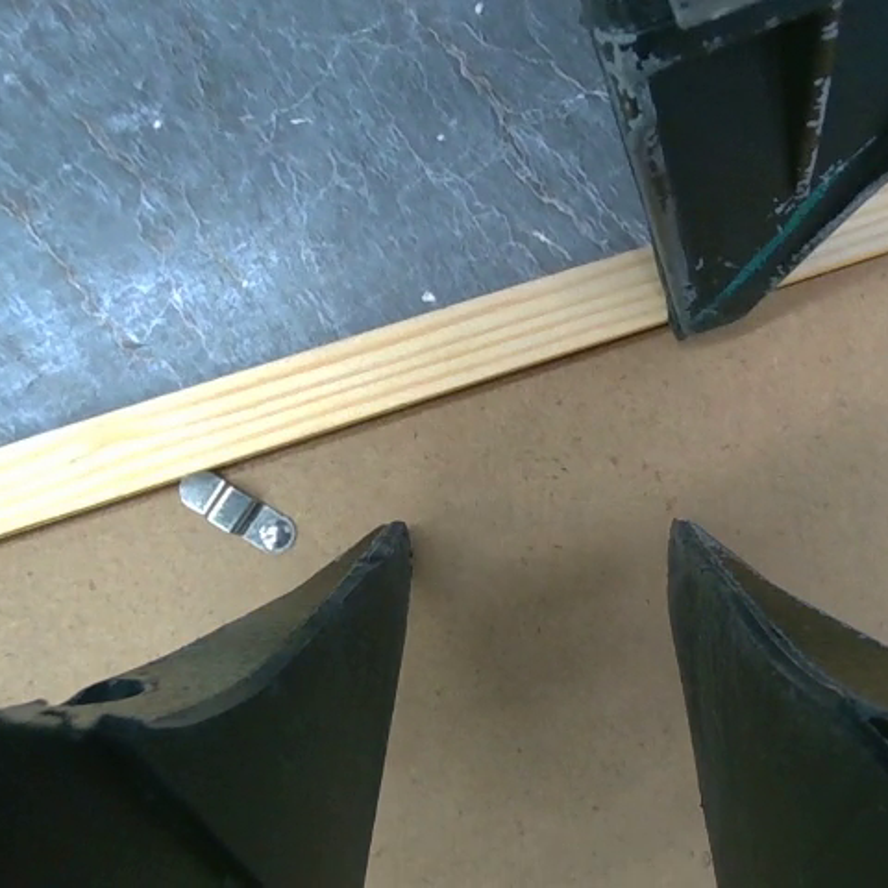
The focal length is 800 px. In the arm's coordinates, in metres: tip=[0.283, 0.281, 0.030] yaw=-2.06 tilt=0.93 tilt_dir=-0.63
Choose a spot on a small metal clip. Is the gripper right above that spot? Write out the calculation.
Small metal clip: at (211, 498)
Where the gripper would land: (528, 534)
Gap right in the picture ~ -0.061 m
Gap up in the picture ~ 0.007 m
Picture right, in the arm's axes = (cos(yaw), sin(yaw)) = (cos(-2.06), sin(-2.06)) = (-0.470, -0.883)
Picture up, in the arm's axes = (-sin(yaw), cos(yaw)) = (0.883, -0.470)
Move = gap right * picture right + gap up * picture up = -0.061 * (-0.470, -0.883) + 0.007 * (0.883, -0.470) = (0.035, 0.051) m
Target = tip + move = (0.283, 0.281) + (0.035, 0.051) = (0.318, 0.332) m
Length of the move = sqrt(0.035**2 + 0.051**2) = 0.062 m
Lined up (within 0.02 m)? 0.062 >= 0.02, so no
